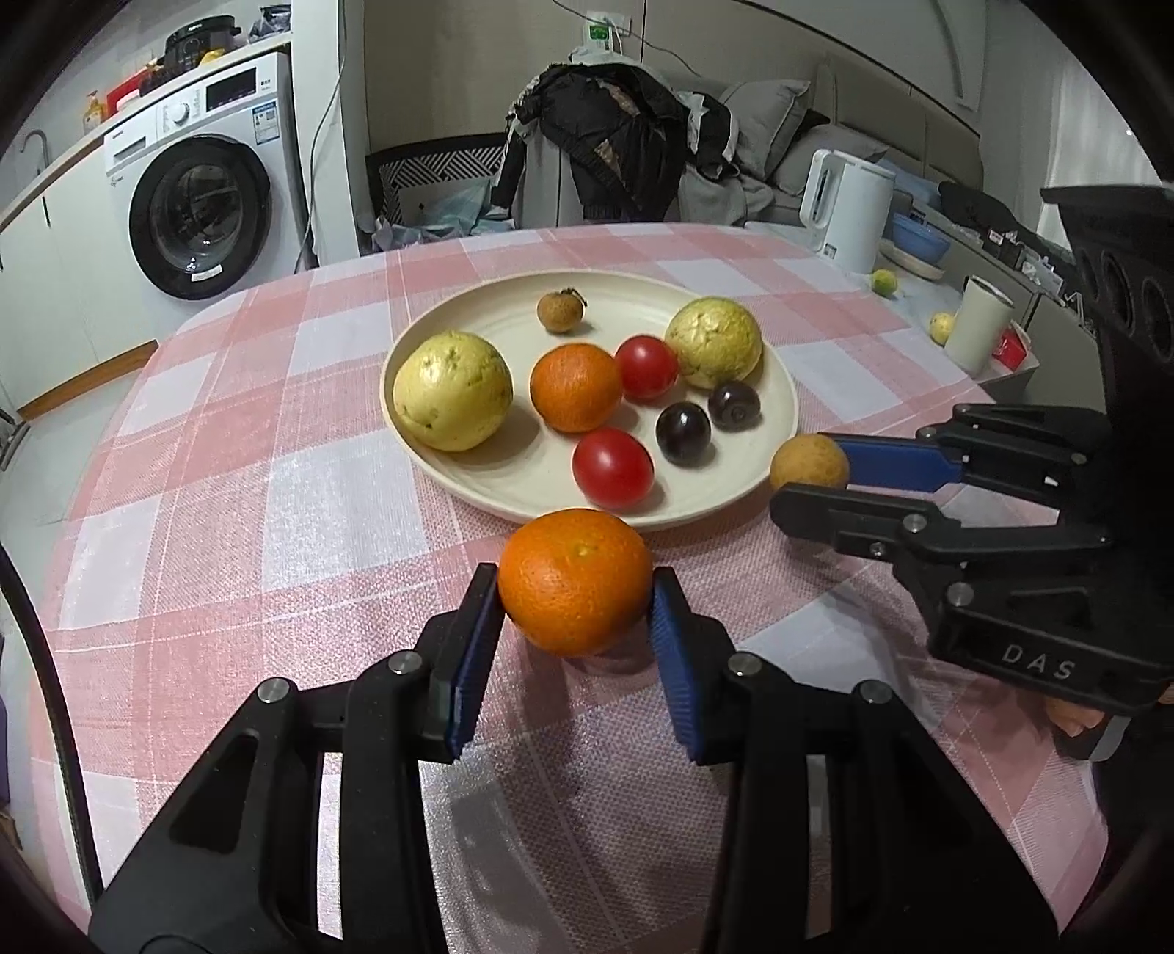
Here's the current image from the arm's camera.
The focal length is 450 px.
The side of the image the cream plate at (519, 478) must move toward to reach the smaller green-yellow fruit at (943, 323) is the right.
Pushing the orange at (577, 571) to the small brown fruit at (560, 310) moves it, in depth from the camera, farther
In this picture, the smaller green-yellow fruit at (943, 323) is positioned, with respect to the orange at (577, 571), to the right.
